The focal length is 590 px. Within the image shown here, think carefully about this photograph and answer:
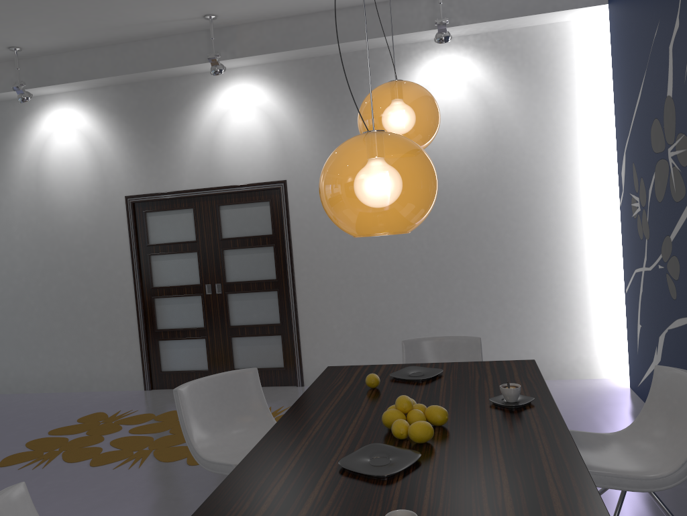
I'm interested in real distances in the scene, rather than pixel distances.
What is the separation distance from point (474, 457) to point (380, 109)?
1.38 m

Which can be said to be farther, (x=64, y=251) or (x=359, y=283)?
(x=64, y=251)

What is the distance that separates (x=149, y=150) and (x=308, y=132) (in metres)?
1.70

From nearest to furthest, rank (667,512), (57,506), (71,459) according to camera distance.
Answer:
(667,512)
(57,506)
(71,459)

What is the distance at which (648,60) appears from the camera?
3.98m

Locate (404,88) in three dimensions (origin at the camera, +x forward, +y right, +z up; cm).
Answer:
(244, 25, 69)

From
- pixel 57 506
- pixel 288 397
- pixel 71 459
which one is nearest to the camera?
pixel 57 506

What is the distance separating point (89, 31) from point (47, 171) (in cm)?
174

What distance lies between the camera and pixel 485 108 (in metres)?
5.43

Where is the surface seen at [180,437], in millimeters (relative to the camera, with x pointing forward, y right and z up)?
(4727, -1293, -1420)

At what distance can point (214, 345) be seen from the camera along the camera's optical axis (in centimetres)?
615

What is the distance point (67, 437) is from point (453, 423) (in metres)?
3.92

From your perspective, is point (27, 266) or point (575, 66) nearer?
point (575, 66)

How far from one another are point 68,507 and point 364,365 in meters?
2.03

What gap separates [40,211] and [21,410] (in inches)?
81.6

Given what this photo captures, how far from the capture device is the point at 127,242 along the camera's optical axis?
6241 mm

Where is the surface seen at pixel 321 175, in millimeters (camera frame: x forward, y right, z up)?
(1753, -64, 244)

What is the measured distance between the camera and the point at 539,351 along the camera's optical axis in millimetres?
5480

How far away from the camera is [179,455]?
14.2ft

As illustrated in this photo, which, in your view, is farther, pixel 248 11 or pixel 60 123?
pixel 60 123

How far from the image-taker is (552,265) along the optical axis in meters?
5.41

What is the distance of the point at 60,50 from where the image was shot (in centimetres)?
582

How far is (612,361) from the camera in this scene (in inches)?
211
